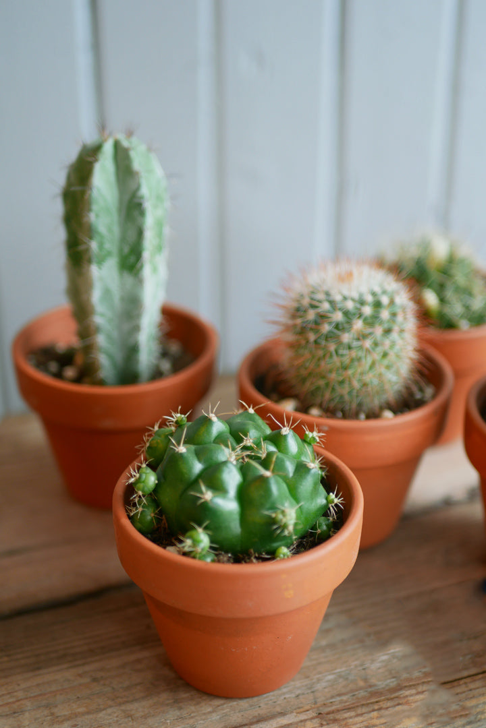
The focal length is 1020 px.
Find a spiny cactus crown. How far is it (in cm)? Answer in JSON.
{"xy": [117, 257], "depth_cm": 36.0}
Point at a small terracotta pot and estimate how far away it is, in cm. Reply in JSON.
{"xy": [239, 600], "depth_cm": 27.4}
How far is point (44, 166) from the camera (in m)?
0.418
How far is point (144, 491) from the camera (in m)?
0.293
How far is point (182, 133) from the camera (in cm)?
43.0
